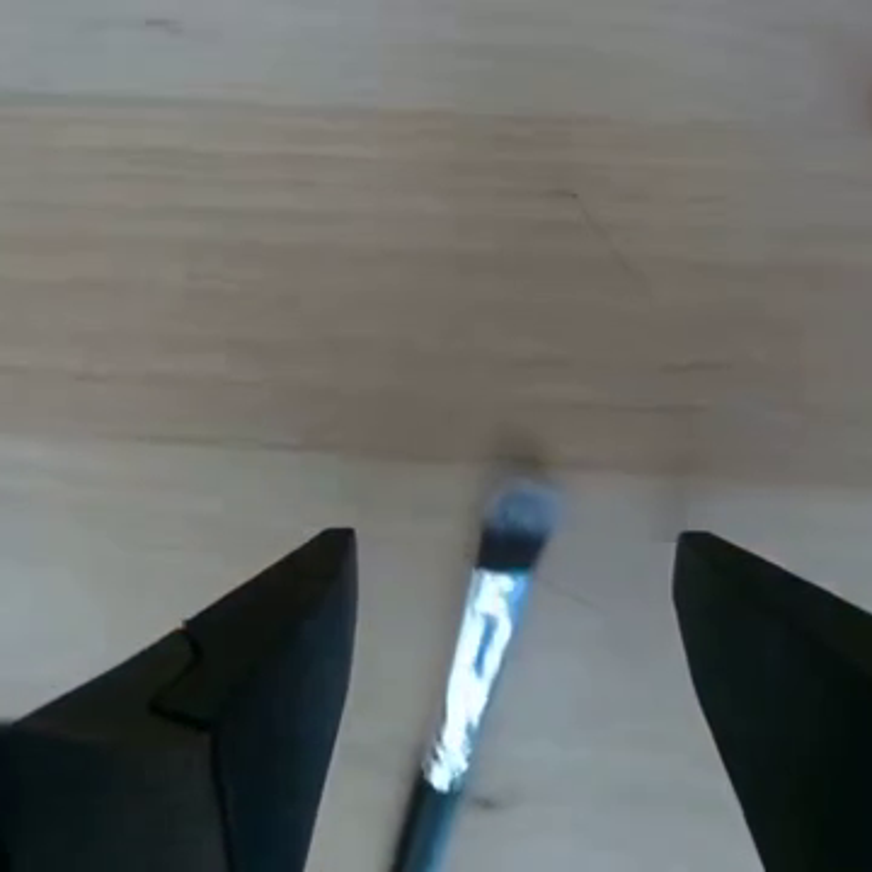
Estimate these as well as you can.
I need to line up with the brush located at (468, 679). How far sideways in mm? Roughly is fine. 8 to the left
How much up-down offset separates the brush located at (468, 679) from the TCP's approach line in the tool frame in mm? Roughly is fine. 25 down
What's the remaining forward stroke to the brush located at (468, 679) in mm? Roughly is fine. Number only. 8
